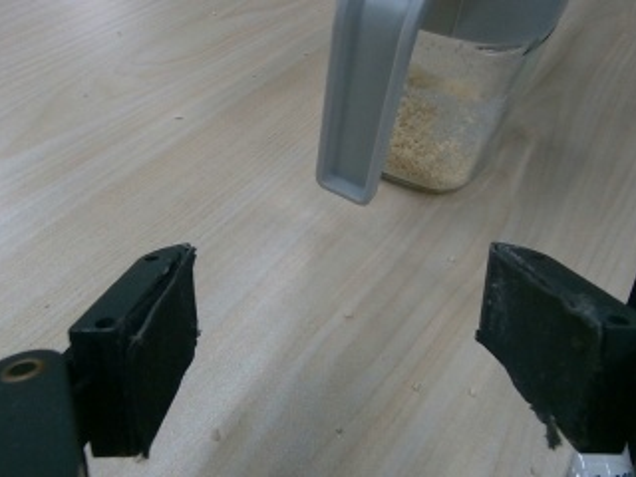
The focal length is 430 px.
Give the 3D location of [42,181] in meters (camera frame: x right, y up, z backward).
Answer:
(-0.119, 0.024, -0.182)

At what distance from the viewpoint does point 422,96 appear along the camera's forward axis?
0.15 metres

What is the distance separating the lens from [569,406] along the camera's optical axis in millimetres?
71

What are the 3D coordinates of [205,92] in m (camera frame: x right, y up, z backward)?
(-0.060, 0.077, -0.227)

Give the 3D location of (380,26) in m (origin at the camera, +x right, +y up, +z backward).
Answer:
(0.017, 0.056, -0.115)

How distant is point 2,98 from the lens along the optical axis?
0.704 feet

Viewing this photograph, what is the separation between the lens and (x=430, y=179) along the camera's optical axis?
179mm

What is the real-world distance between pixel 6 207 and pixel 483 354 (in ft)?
0.63

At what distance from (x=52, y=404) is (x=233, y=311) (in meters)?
0.10

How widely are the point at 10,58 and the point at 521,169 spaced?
27.9cm

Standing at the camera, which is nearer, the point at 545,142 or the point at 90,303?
the point at 90,303

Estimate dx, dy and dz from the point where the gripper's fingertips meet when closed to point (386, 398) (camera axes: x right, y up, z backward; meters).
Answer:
(0.015, -0.042, -0.021)

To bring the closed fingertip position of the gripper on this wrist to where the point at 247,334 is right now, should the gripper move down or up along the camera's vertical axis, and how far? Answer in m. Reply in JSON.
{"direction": "down", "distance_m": 0.025}

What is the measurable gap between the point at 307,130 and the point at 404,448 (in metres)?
0.15

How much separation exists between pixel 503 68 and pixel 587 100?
0.13m

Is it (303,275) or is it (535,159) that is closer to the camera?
(303,275)

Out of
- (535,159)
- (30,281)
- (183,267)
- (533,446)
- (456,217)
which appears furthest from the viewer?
(535,159)

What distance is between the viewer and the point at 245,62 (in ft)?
0.81

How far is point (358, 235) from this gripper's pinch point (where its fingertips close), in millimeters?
61

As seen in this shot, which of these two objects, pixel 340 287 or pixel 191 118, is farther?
pixel 191 118

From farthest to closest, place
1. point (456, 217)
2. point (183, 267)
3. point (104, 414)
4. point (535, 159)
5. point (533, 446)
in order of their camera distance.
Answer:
point (535, 159), point (456, 217), point (533, 446), point (183, 267), point (104, 414)

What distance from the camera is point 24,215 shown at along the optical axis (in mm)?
170

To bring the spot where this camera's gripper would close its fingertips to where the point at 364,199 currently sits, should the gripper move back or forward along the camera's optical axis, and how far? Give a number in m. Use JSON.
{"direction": "forward", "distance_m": 0.036}

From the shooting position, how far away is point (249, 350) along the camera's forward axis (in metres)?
0.14

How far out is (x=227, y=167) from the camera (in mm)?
192

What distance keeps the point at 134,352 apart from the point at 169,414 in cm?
7.4

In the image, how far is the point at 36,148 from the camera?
0.636 ft
